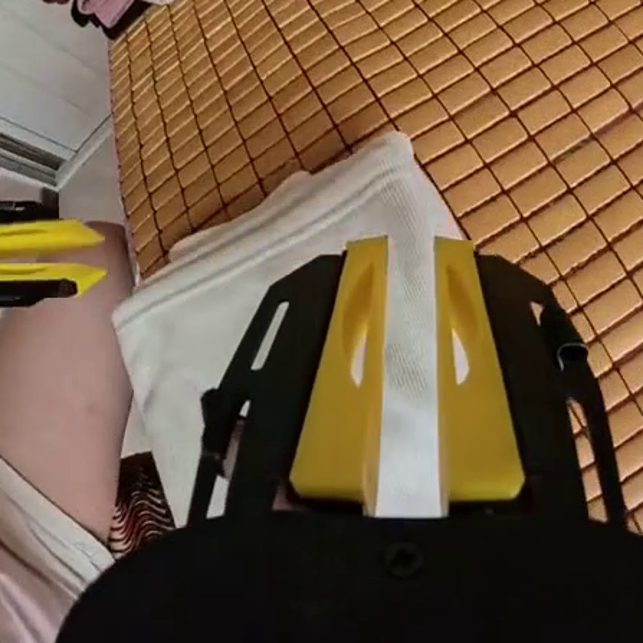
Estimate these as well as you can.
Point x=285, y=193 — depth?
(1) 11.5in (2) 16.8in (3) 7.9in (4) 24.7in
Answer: (1) 11.5in
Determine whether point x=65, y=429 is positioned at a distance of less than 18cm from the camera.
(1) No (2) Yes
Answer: (1) No
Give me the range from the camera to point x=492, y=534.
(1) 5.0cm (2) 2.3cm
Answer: (1) 5.0cm
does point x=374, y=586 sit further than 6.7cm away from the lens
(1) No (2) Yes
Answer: (1) No
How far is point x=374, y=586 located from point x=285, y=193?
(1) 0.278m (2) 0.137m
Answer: (1) 0.278m
